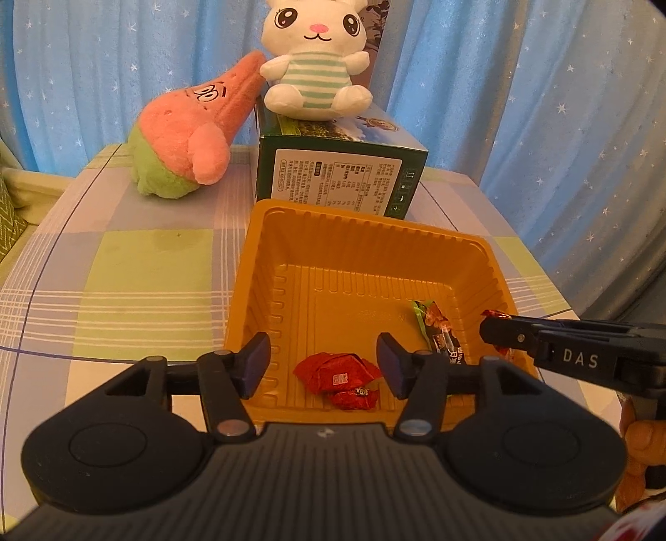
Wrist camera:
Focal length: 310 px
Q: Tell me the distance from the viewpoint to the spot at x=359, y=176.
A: 35.6 centimetres
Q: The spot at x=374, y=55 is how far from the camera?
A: 36.8 centimetres
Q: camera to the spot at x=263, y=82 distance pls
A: 38.1 centimetres
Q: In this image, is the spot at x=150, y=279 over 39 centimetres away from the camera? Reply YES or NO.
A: NO
